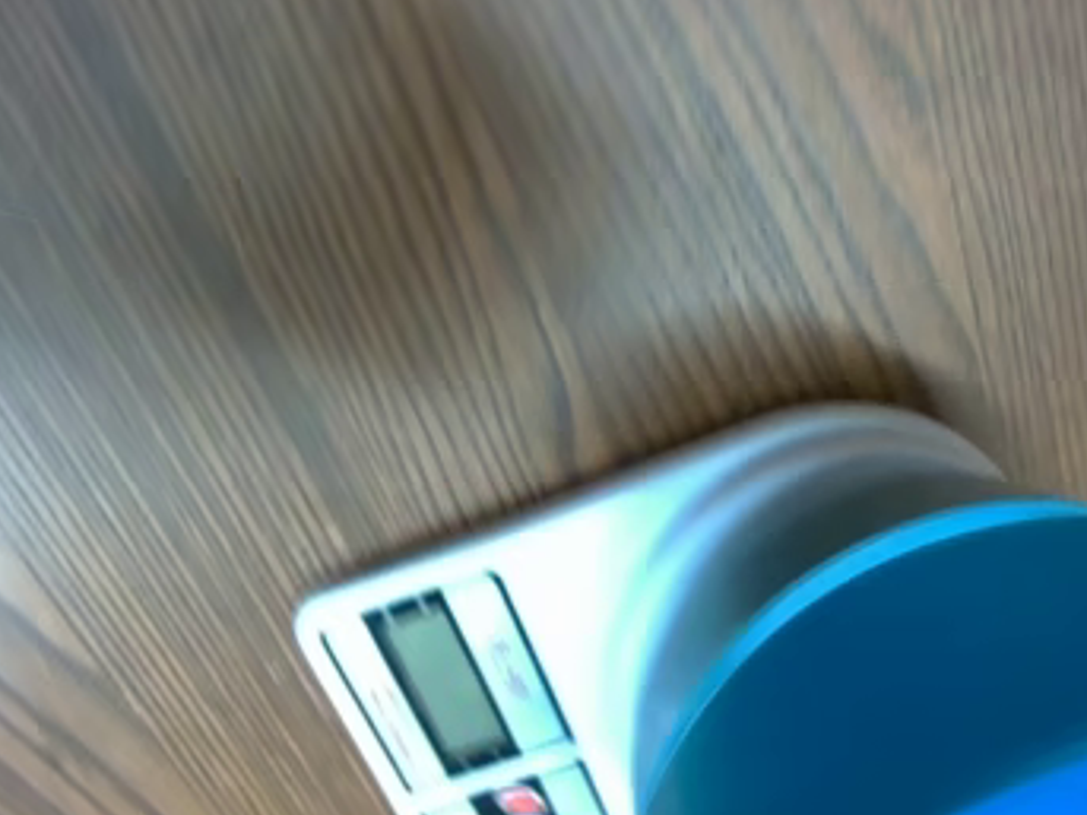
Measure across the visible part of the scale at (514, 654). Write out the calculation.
True span ≈ 20.8 cm
Opposite edges: (383, 788), (974, 448)
Span in pixels = √((974 - 383)² + (788 - 448)²) = 682 px
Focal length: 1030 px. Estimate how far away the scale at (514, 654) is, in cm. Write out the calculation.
Depth = focal length × true span / span in pixels = 1030 × 20.8 / 682 = 31.4 cm
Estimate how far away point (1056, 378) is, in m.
0.335
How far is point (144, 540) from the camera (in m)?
0.286
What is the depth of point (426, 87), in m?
0.256
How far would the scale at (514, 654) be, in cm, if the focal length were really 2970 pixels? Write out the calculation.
Depth = focal length × true span / span in pixels = 2970 × 20.8 / 682 = 90.6 cm
